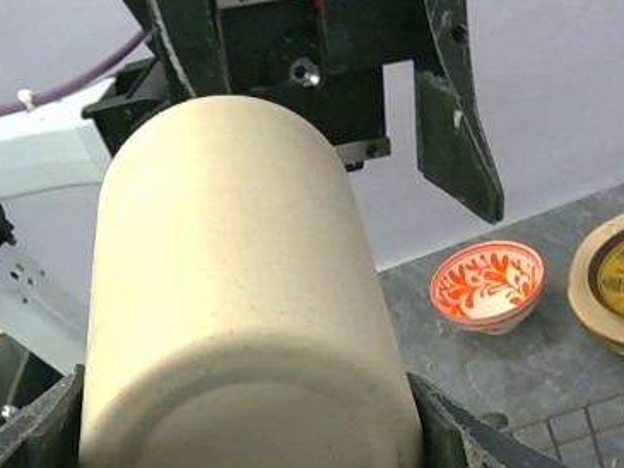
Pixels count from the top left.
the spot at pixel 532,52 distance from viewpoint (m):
0.791
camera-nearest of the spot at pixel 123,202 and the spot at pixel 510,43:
spot at pixel 123,202
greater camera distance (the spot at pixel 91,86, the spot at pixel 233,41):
spot at pixel 91,86
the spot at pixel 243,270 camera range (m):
0.122
